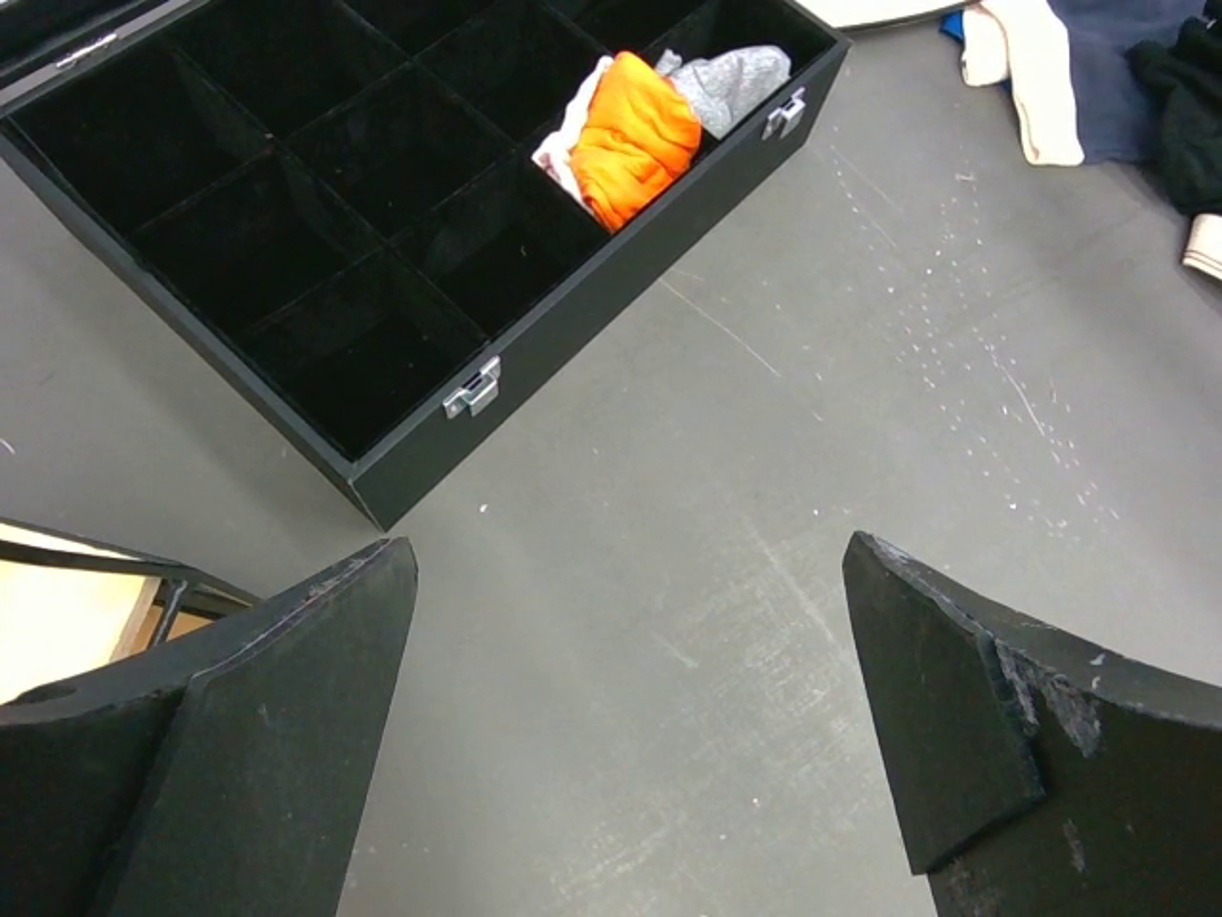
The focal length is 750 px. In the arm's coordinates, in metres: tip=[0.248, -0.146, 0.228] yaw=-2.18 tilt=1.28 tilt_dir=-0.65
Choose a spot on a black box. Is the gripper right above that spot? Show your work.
Black box: pixel (384, 287)
Where the gripper would land: (580, 681)
Error right in the picture ≈ -0.101 m
Error up in the picture ≈ 0.180 m
Picture right, in the arm's axes = (cos(yaw), sin(yaw)) = (cos(-2.18), sin(-2.18)) = (-0.572, -0.820)
Picture up, in the arm's axes = (-sin(yaw), cos(yaw)) = (0.820, -0.572)
Move = error right × picture right + error up × picture up = -0.101 × (-0.572, -0.820) + 0.180 × (0.820, -0.572) = (0.205, -0.020) m
Target = tip + move = (0.248, -0.146) + (0.205, -0.020) = (0.453, -0.166) m
Length of the move = √(0.205² + (-0.020)²) = 0.206 m
Lined up (within 0.02 m)? 0.206 ≥ 0.02, so no
